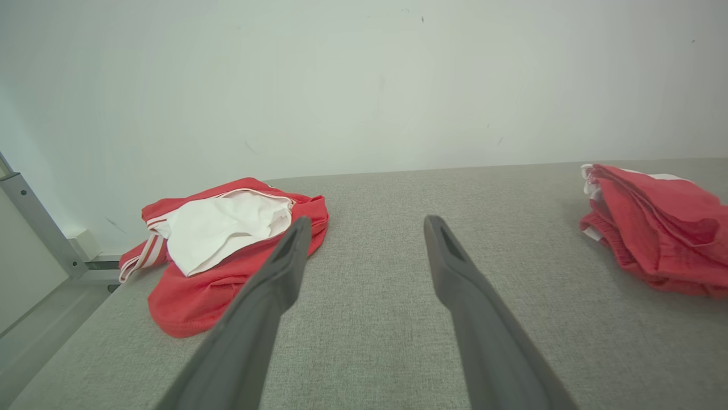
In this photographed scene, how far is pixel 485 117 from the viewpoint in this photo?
597mm

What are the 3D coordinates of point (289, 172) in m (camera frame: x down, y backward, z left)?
(-0.108, -0.662, 0.181)

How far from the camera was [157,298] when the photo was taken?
9.22 inches

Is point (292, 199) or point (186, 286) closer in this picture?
point (186, 286)

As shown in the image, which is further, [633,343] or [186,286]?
[186,286]

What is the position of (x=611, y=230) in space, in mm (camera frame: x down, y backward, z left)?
(11, -255, -232)

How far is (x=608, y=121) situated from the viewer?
0.59 m

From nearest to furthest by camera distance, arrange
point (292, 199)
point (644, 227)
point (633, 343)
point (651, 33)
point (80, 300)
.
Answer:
point (633, 343), point (644, 227), point (292, 199), point (651, 33), point (80, 300)

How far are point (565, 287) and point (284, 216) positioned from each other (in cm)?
27.1

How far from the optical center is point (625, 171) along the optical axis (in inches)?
10.49

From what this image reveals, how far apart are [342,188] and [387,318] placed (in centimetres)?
24.6

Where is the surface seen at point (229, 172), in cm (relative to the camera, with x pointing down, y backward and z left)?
(-10.9, -66.6, 32.8)

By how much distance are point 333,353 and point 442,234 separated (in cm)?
15.6

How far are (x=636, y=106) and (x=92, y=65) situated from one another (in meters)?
1.17

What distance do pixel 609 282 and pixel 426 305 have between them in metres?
0.16

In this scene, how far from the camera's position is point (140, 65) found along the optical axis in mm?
559

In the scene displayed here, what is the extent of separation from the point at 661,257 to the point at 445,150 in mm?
470

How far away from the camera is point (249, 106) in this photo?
23.37 inches

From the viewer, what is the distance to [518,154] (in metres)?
0.63

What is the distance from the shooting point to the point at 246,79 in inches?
22.39

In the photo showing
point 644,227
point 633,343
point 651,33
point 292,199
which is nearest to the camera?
point 633,343

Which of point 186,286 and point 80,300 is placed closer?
point 186,286

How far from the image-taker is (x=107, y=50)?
21.47 inches
